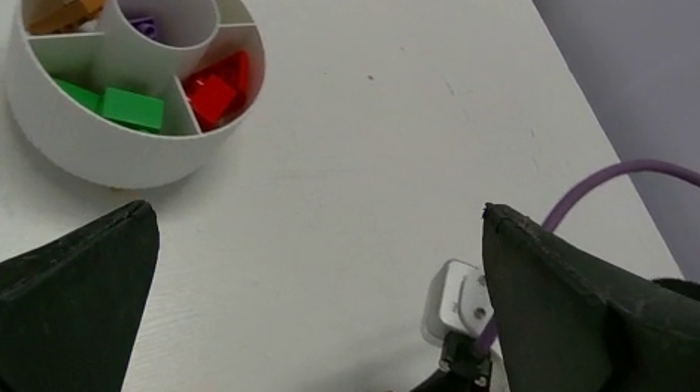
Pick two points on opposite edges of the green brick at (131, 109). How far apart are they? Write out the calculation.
Real span ~ 3.3 cm
Endpoints: (100, 102), (162, 117)
Span in pixels = sqrt((162 - 100)**2 + (117 - 102)**2) = 64 px
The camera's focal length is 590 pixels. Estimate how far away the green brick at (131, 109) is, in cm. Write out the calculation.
Distance from the camera = focal length * real span / span in pixels = 590 * 3.3 / 64 = 30.4 cm
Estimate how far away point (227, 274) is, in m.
0.405
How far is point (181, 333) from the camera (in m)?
0.369
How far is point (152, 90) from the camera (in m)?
0.346
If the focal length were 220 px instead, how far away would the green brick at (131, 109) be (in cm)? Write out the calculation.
Distance from the camera = focal length * real span / span in pixels = 220 * 3.3 / 64 = 11.3 cm
